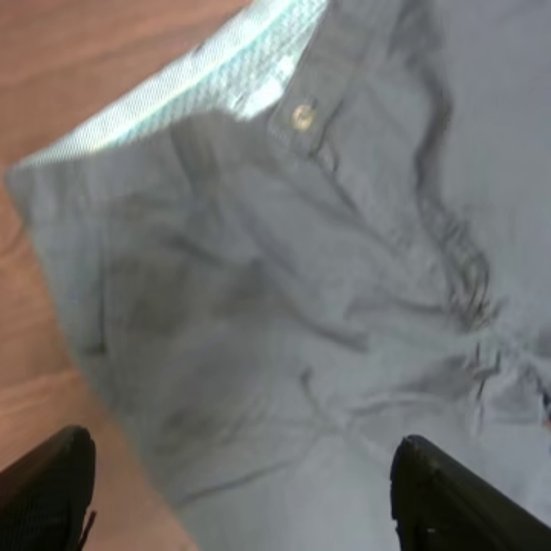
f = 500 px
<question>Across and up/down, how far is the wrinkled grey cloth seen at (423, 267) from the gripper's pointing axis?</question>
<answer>13.3 centimetres right; 8.6 centimetres down</answer>
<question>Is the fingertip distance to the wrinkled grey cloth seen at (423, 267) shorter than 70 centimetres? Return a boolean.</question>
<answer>True</answer>
